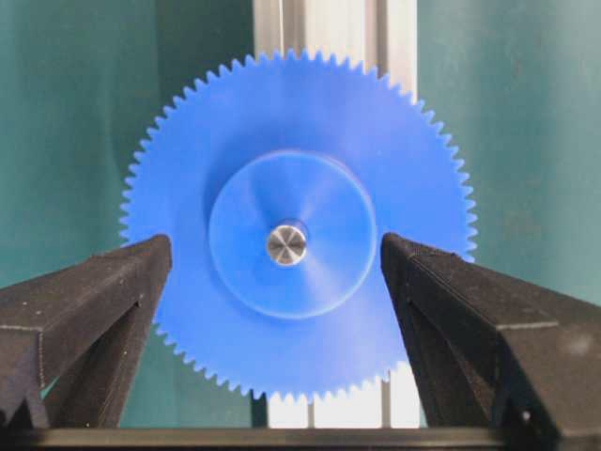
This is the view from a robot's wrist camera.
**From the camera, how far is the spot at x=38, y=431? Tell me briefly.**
9.8 centimeters.

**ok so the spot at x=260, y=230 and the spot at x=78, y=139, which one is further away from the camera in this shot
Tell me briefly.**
the spot at x=78, y=139

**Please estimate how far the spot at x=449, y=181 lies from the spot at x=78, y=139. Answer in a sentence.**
The distance is about 15.3 centimeters.

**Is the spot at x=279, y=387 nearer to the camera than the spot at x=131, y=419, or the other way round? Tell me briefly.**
Should be the spot at x=279, y=387.

